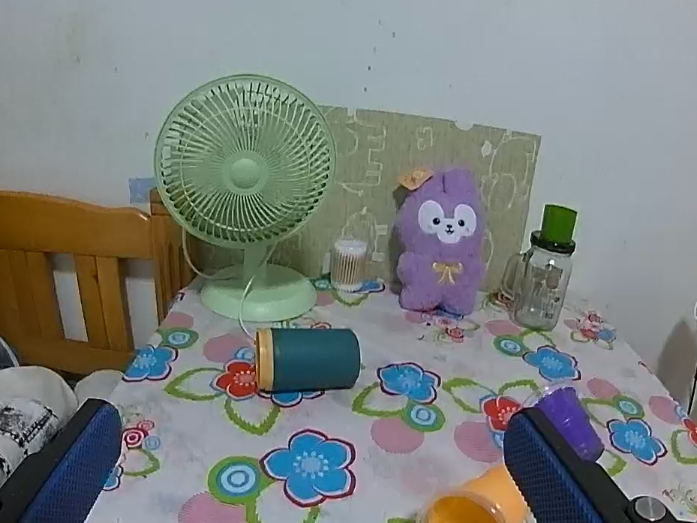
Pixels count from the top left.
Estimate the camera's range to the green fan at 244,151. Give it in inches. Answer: 20
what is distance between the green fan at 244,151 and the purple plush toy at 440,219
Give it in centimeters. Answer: 32
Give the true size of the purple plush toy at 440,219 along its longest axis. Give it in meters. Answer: 0.21
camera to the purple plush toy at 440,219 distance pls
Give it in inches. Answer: 26
